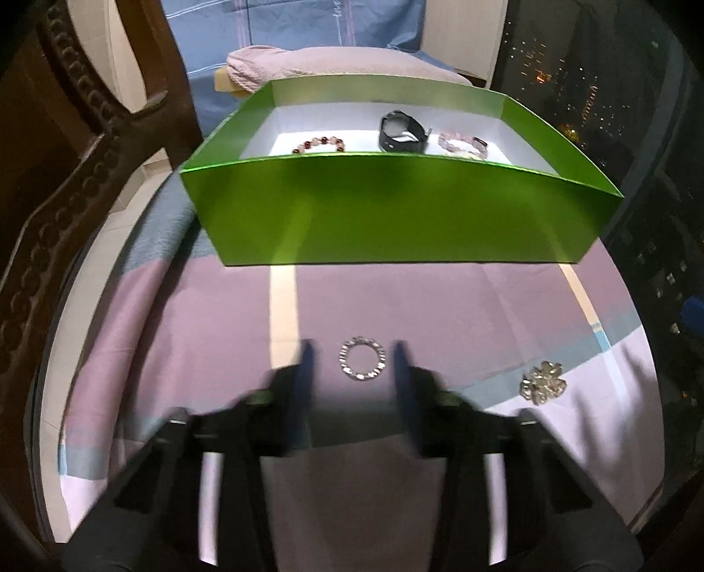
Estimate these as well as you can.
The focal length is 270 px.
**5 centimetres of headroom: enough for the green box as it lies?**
no

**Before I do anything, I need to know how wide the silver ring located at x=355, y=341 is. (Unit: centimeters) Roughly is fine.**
2 centimetres

